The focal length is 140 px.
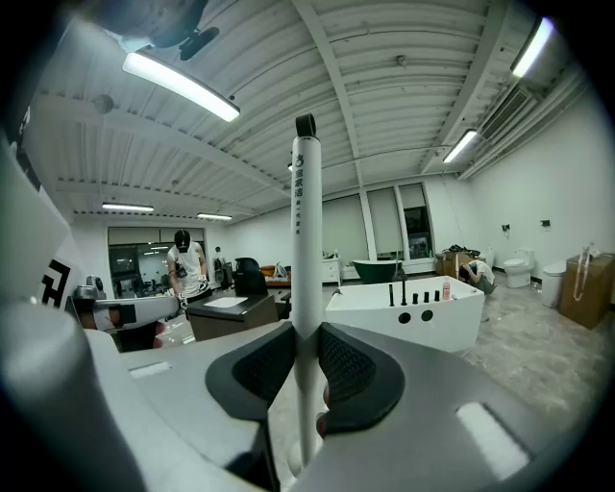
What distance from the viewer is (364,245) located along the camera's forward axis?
3932 mm

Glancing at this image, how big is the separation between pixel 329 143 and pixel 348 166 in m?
0.982

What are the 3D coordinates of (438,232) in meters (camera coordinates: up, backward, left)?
(0.435, -3.021, -3.357)

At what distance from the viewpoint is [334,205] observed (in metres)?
4.179

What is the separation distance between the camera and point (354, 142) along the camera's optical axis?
1.886 meters

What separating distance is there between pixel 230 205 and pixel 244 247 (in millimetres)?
1958

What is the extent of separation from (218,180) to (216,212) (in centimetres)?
219.1

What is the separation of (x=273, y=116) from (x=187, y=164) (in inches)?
64.08

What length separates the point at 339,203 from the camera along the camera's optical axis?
13.508ft

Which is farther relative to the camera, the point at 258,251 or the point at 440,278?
the point at 258,251

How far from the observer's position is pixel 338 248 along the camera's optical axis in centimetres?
421.9

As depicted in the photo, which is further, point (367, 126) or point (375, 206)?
point (375, 206)

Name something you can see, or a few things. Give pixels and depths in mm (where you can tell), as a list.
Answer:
- white handle (305,250)
- bathtub (409,312): 968 mm

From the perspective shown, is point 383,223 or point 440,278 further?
point 383,223

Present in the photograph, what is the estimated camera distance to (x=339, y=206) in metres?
4.122

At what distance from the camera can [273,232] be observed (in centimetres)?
493.5

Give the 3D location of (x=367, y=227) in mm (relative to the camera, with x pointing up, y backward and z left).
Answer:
(589, -3791, -1596)

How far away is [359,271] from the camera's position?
3370mm
